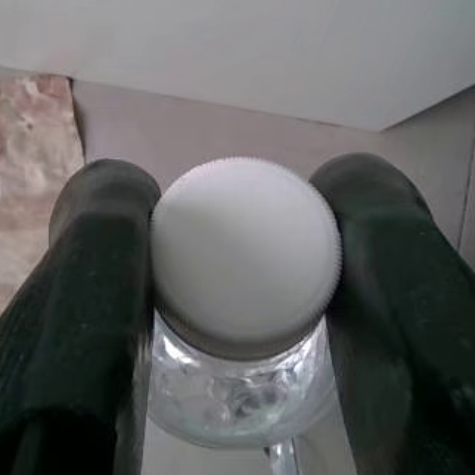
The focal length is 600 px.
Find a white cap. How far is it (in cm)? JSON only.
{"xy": [244, 233], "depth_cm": 7.9}
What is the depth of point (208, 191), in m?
0.082
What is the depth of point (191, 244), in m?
0.079
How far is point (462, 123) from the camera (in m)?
0.647
